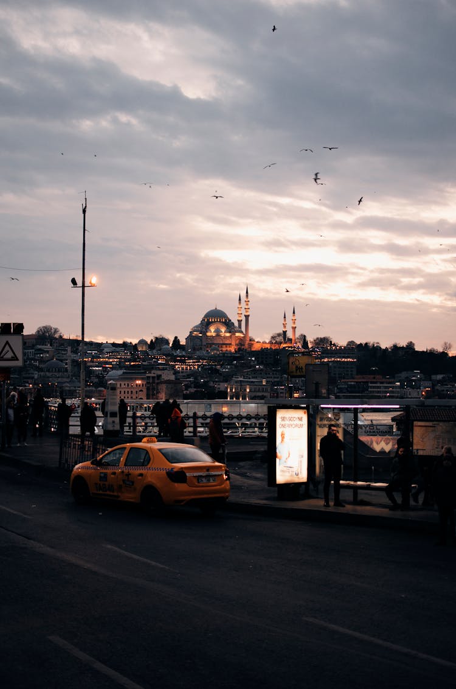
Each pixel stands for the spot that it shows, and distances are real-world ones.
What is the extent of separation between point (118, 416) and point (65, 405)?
77.4 inches

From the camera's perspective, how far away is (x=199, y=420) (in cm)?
4184

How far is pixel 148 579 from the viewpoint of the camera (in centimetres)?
1019

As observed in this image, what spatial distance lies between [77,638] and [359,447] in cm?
1143

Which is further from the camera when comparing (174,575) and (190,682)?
(174,575)

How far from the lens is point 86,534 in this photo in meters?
13.6

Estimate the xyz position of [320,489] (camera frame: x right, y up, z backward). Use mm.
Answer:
(2197, -3436, -20047)

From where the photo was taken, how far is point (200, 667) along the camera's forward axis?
682 cm

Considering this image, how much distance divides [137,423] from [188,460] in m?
20.0

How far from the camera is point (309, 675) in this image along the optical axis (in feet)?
21.9

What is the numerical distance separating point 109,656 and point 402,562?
5770mm

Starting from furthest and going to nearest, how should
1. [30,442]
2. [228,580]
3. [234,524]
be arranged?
[30,442] → [234,524] → [228,580]

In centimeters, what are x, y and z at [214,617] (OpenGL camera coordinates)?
(-13, -271, -842)

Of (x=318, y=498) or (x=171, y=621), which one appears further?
(x=318, y=498)

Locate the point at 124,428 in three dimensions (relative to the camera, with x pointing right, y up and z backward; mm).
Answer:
(-4392, -3589, -36062)

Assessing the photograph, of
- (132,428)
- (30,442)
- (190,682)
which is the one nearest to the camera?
(190,682)

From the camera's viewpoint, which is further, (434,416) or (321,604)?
(434,416)

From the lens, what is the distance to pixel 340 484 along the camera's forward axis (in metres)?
17.1

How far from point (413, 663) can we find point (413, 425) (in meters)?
9.65

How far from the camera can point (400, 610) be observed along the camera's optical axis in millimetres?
8891

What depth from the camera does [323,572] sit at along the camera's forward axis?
10.9 metres

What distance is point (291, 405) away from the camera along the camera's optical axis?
1825 cm

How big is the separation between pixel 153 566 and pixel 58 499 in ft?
25.0
